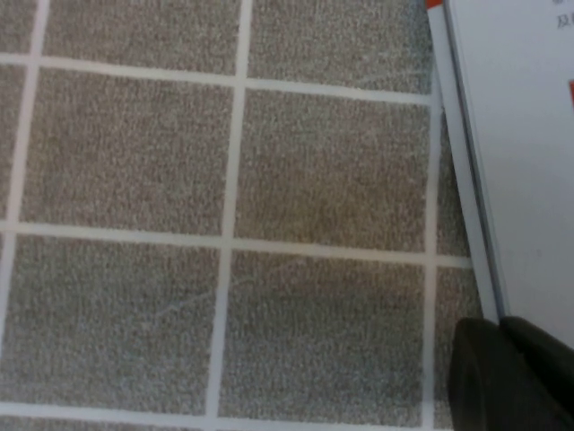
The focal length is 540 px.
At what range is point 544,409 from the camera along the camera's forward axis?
0.08 metres

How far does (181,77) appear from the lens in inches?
5.74

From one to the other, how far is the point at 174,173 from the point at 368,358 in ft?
0.22

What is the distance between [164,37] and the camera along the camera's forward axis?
14.8 centimetres

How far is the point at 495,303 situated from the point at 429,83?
6.1 centimetres

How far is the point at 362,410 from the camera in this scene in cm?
13.1

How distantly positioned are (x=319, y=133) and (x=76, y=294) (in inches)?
2.92

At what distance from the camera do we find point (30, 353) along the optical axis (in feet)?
0.43

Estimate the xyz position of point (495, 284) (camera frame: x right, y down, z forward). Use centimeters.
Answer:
(5.2, 1.5, 13.5)

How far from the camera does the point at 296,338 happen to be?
0.439 feet

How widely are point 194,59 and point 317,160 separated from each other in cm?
4.3

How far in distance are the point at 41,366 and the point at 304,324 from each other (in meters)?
0.06

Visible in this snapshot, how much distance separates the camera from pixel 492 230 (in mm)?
136

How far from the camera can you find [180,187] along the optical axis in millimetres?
140

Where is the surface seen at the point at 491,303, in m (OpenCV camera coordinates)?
(0.052, 0.020, 0.136)

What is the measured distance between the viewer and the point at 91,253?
135mm

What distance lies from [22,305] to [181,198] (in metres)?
0.05

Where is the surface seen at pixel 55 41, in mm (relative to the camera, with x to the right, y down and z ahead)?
(-61, -48, 146)
